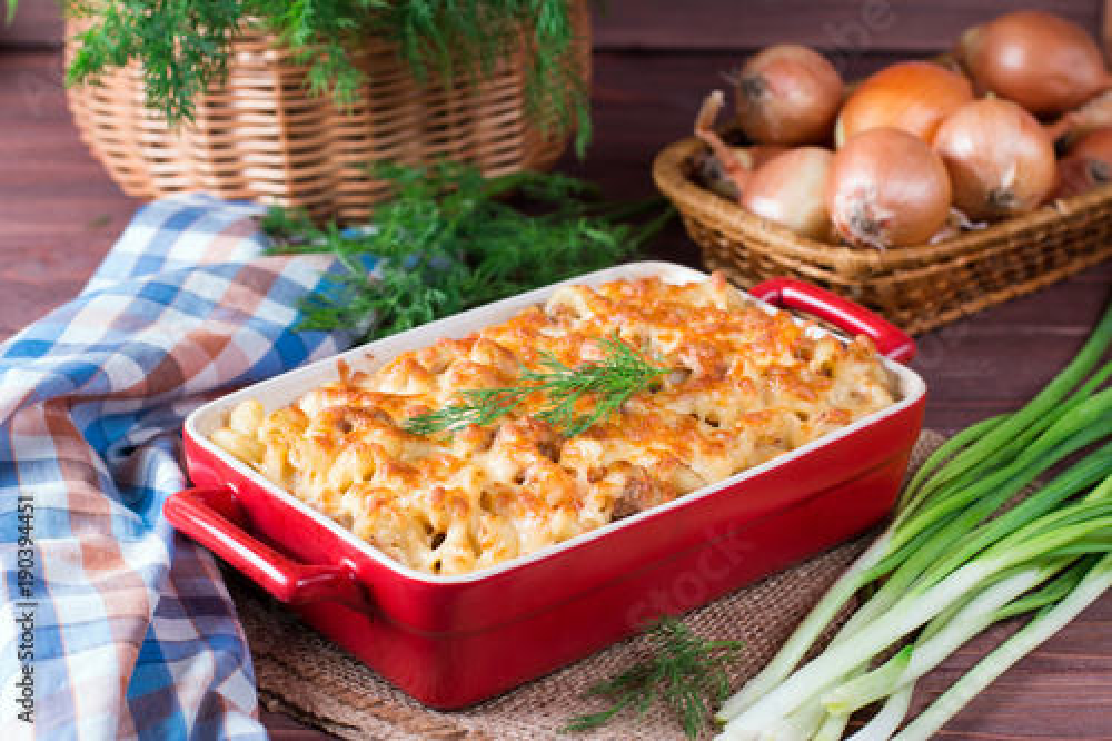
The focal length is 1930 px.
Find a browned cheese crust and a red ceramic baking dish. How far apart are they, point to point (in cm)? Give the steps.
Browned cheese crust: at (541, 468), depth ≈ 70.5 cm
Red ceramic baking dish: at (561, 577), depth ≈ 67.1 cm
Difference in the image plane ≈ 3.7 cm
Depth difference = 70.5 - 67.1 = 3.4 cm
Total distance = √(difference in the image plane² + depth difference²) = √(3.7² + 3.4²) = 5.0 cm
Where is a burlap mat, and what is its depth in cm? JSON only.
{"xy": [543, 699], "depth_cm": 70.0}
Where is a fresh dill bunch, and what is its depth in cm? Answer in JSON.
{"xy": [459, 243], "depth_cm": 96.1}
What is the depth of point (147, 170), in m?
1.014
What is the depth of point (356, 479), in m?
0.707
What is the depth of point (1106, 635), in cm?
74.9
